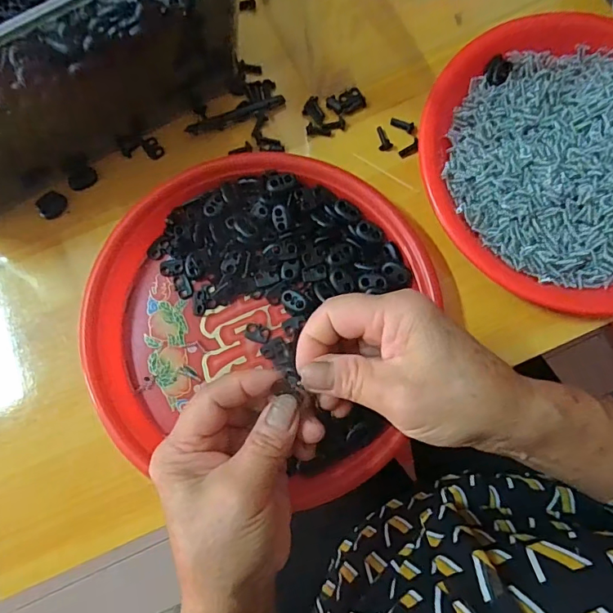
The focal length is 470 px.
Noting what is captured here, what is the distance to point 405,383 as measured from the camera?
0.21 metres

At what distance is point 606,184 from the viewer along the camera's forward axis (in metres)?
0.33

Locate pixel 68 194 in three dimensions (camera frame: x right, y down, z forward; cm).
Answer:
(-18.3, -8.5, 36.3)

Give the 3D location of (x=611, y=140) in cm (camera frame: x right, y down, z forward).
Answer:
(21.9, -11.9, 33.9)

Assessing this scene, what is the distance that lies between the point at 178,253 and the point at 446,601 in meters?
0.27

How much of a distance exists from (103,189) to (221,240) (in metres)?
0.11

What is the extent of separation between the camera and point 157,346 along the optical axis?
337 millimetres

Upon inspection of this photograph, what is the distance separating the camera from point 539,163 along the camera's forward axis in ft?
1.10

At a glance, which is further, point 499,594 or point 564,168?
point 564,168

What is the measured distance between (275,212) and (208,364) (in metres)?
0.12

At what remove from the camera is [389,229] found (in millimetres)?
331

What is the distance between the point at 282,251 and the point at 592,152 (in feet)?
0.76

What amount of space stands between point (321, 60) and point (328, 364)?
266mm

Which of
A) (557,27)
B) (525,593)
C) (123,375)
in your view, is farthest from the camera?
(557,27)

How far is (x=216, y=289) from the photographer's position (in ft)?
1.12

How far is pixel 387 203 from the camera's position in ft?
1.08

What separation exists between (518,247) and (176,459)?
26.3 cm

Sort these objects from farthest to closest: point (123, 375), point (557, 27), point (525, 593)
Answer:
1. point (557, 27)
2. point (123, 375)
3. point (525, 593)

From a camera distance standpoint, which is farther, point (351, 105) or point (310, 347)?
point (351, 105)

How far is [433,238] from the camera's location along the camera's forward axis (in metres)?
0.35

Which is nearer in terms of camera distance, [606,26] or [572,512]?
[572,512]

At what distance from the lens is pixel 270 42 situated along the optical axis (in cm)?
38.3

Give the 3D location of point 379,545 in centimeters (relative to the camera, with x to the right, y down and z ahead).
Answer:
(5.3, 17.2, 34.0)
